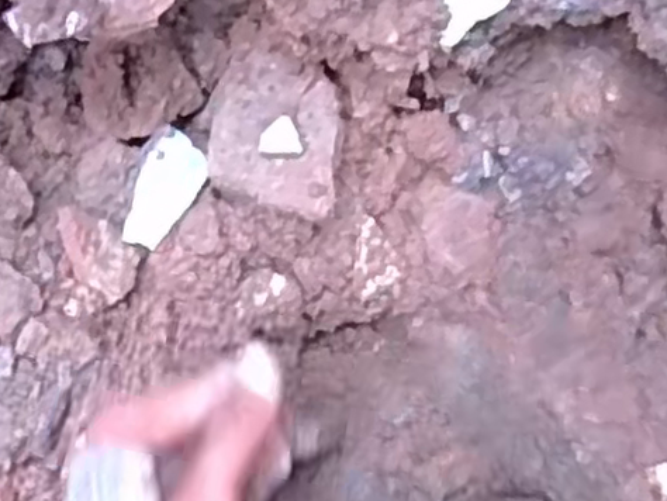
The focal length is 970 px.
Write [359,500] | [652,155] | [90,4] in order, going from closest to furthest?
[90,4]
[652,155]
[359,500]

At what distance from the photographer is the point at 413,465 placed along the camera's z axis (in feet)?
1.700

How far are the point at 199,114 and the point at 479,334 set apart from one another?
18.1cm

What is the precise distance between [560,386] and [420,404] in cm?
8.8

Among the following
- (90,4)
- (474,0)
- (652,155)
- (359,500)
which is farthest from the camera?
(359,500)

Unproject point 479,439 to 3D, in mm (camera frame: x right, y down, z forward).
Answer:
(75, 97, 514)

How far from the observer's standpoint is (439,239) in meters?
0.482

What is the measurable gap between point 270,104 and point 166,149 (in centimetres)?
5.6

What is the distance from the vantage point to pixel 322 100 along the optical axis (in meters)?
0.469

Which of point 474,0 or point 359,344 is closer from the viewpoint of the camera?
point 474,0

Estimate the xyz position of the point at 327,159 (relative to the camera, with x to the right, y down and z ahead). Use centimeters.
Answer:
(-0.3, -4.3, 45.4)

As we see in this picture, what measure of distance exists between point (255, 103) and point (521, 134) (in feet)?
0.437

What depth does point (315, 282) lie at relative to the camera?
477 millimetres

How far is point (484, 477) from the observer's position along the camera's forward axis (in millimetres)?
516

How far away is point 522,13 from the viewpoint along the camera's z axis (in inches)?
17.13

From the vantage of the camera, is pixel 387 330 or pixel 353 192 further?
pixel 387 330

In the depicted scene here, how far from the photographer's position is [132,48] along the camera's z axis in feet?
1.509

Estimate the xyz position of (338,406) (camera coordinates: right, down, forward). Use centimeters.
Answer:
(0.2, 8.4, 53.7)

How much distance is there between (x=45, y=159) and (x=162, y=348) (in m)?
0.108

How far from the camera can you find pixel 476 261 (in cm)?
48.1

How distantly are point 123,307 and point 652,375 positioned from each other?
10.07 inches

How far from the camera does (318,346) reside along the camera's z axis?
0.533 meters

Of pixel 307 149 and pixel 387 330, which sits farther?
pixel 387 330
